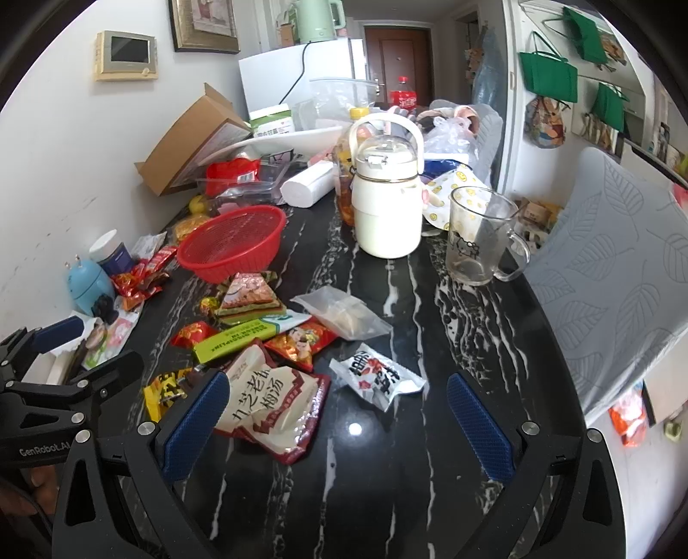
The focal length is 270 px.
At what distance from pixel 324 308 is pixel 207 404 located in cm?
18.8

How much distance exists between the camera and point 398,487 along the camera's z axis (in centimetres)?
16.9

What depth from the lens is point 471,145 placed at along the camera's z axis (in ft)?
1.518

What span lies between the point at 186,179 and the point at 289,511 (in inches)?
26.66

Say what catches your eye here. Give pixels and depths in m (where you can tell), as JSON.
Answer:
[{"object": "clear plastic bag", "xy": [344, 312]}, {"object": "basket", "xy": [232, 241], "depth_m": 0.439}, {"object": "cream jug", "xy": [387, 202], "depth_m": 0.303}, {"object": "glass mug", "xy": [477, 237]}, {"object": "small white wrapper", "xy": [376, 379], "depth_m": 0.218}]

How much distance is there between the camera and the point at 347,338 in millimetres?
267

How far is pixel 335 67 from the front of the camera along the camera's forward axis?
752 millimetres

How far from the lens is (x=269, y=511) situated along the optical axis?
0.160m

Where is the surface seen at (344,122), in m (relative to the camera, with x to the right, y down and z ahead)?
(0.014, -0.455, 0.600)

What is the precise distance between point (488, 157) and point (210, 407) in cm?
68.1

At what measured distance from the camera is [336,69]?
75.7 cm

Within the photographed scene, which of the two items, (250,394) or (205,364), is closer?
(250,394)

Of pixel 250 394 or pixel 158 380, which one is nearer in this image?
pixel 250 394

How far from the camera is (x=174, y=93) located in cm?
51.9

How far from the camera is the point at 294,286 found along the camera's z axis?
0.355 metres

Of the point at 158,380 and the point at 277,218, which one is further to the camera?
the point at 277,218

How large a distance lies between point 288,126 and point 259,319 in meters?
0.663

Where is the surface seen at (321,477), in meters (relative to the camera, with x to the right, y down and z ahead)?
(-0.014, 0.153, 0.183)
